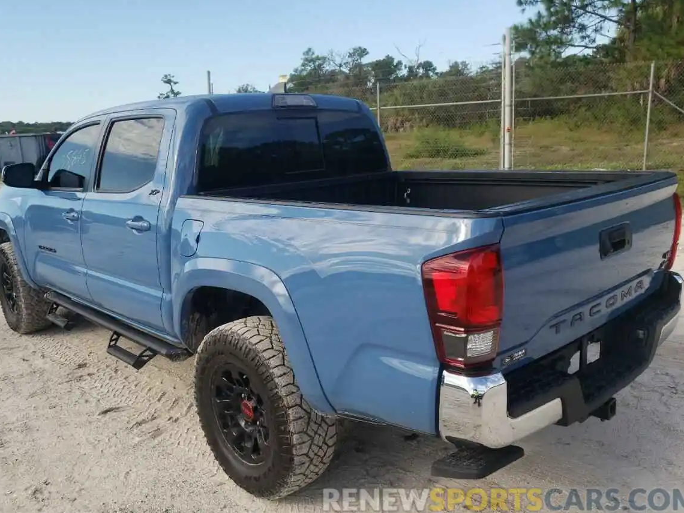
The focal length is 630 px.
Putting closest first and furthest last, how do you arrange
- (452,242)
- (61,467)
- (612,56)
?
1. (452,242)
2. (61,467)
3. (612,56)

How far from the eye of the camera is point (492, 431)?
2167 mm

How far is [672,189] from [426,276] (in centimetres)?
179

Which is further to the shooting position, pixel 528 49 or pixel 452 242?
pixel 528 49

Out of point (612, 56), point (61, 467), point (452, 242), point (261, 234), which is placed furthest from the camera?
point (612, 56)

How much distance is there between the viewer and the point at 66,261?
4421 mm

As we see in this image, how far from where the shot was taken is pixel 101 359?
4897 millimetres

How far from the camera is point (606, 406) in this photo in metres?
2.76

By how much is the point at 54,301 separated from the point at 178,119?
219 cm

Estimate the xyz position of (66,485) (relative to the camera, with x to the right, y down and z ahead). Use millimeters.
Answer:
(-1388, 1153, 3187)

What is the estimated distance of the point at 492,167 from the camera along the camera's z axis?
14.2 m

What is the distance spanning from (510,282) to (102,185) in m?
2.86

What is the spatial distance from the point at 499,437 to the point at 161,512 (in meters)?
1.68

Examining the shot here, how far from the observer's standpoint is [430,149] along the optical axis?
15.5m

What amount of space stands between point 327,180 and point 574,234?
183 cm

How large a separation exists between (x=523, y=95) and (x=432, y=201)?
49.5 ft

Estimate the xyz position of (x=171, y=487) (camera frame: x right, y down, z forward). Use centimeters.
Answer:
(-85, 115, 315)

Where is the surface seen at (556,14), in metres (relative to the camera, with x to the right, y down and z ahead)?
(6.64, -7.50, 19.53)

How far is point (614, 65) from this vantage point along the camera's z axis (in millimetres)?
16037

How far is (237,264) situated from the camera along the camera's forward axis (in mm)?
2880

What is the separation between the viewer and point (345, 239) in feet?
7.98

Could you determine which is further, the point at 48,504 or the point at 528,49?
the point at 528,49

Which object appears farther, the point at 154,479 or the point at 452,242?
the point at 154,479
